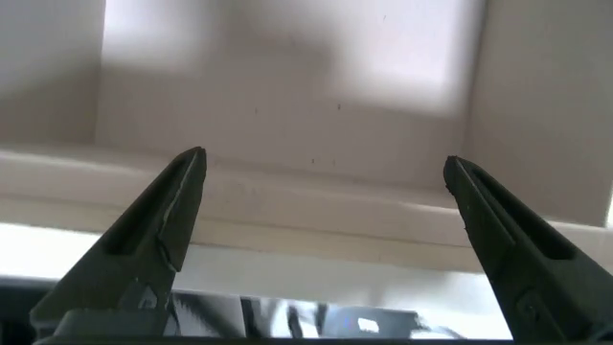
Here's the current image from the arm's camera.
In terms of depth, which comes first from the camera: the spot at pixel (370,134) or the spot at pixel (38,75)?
the spot at pixel (38,75)
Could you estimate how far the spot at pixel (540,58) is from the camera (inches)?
8.2 inches
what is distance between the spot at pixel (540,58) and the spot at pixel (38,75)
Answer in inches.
12.5 inches
